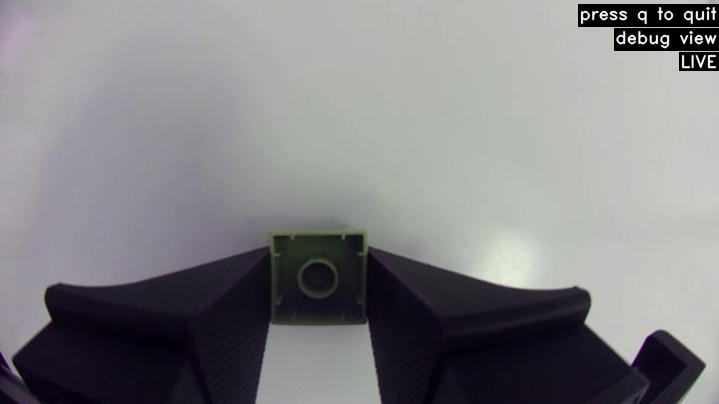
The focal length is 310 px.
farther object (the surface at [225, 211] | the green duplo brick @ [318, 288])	the surface at [225, 211]
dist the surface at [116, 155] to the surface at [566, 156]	227 mm
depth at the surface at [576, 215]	127 mm
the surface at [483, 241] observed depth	126 mm
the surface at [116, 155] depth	125 mm
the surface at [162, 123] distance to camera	127 mm
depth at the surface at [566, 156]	129 mm
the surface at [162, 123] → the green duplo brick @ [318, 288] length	108 mm
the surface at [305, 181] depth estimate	126 mm
